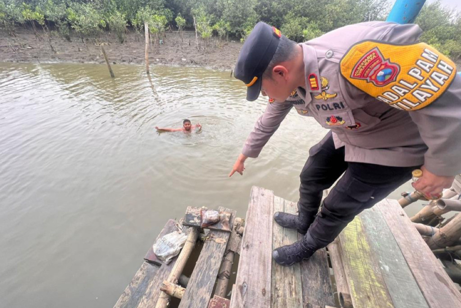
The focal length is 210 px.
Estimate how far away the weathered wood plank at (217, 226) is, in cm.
234.6
